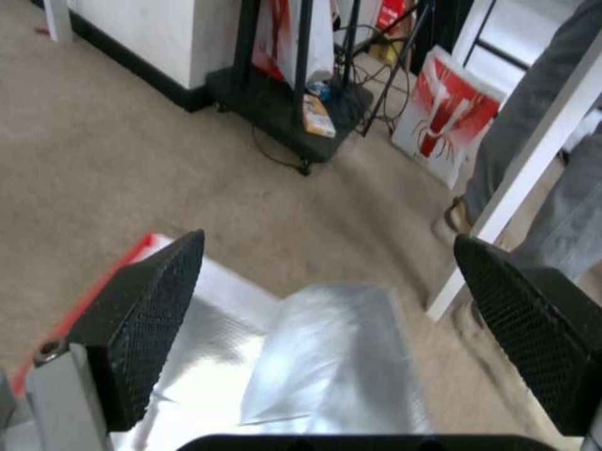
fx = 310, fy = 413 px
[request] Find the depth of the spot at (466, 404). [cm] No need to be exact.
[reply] 60 cm
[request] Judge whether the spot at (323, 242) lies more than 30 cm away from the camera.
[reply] yes
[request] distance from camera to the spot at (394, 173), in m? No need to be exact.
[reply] 1.17 m
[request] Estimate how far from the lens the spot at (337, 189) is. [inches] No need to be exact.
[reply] 38 in
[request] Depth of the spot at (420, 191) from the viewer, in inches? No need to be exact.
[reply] 45 in
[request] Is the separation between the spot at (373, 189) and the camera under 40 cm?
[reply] no
